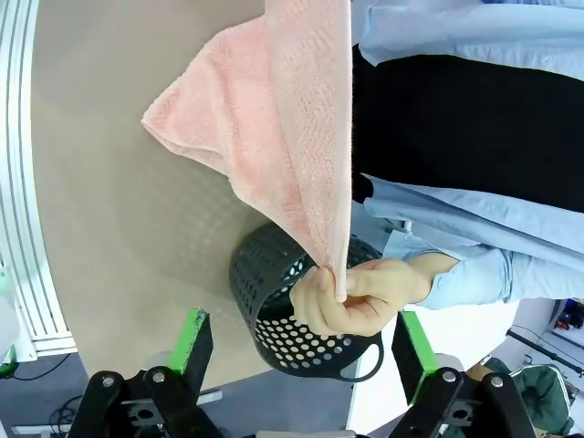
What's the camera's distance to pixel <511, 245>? 0.436 m
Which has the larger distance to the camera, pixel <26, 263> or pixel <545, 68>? pixel <26, 263>
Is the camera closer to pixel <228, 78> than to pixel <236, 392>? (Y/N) Y
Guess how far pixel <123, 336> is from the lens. 0.536 m
